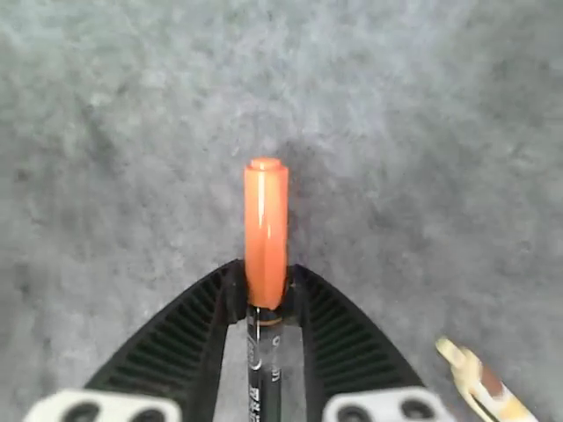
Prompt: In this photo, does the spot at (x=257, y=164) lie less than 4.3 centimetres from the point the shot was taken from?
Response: no

